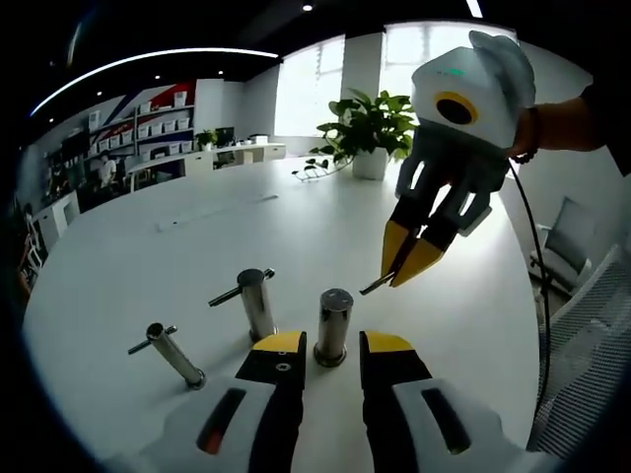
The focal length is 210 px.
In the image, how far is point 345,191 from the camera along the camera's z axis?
0.586 m

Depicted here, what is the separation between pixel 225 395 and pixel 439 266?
0.302 m

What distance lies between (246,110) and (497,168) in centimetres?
584.7

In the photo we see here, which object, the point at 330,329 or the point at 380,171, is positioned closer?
the point at 330,329

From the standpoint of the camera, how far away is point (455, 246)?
1.095 ft

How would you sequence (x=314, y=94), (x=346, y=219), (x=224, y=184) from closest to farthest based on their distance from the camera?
(x=346, y=219) → (x=224, y=184) → (x=314, y=94)

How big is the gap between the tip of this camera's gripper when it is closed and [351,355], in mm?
54

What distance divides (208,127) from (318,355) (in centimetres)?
566.3

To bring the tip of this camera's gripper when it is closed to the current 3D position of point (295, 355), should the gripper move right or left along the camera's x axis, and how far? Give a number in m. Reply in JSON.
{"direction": "left", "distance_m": 0.018}

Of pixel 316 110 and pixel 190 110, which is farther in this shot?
pixel 190 110

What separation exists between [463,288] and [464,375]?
137mm

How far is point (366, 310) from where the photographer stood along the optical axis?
0.198 meters

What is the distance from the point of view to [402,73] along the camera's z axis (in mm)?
1813

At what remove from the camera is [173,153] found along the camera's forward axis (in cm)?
359.9

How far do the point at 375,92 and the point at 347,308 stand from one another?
2.865 meters

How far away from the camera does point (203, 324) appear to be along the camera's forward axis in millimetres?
159

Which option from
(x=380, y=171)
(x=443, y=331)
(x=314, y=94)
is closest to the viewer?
(x=443, y=331)

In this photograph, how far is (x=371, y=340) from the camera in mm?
96

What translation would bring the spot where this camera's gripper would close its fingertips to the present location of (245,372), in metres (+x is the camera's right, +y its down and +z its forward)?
(-0.035, -0.008, -0.052)

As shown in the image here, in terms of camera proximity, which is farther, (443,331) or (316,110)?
(316,110)

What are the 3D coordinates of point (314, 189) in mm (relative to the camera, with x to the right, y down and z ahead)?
(-39, -143, 579)

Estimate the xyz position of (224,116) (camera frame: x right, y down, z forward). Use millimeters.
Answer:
(-2656, -3162, 4182)

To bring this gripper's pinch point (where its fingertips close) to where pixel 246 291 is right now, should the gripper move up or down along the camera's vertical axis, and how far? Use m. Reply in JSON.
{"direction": "up", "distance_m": 0.025}

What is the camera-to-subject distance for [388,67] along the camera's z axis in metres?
1.893

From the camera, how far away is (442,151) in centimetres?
13.2

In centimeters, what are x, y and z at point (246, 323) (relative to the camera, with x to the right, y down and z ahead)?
(-7.4, 7.7, 17.1)

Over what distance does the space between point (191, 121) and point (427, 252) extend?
221.81 inches
